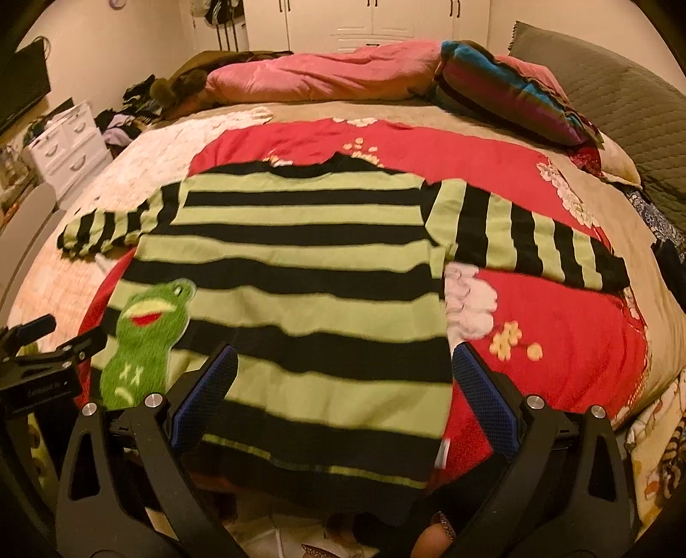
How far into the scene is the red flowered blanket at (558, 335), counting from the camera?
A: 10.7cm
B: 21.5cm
B
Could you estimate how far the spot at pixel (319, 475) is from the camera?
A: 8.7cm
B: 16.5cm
B
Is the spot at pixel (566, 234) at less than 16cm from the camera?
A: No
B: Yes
A
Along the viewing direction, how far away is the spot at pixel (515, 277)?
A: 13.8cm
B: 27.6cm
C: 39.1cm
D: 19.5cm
B
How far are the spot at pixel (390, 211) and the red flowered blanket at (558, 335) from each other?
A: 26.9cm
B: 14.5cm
A
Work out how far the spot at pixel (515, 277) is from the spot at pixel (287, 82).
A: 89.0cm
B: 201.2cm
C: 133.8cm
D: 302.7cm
A
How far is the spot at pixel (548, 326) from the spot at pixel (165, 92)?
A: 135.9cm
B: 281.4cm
A
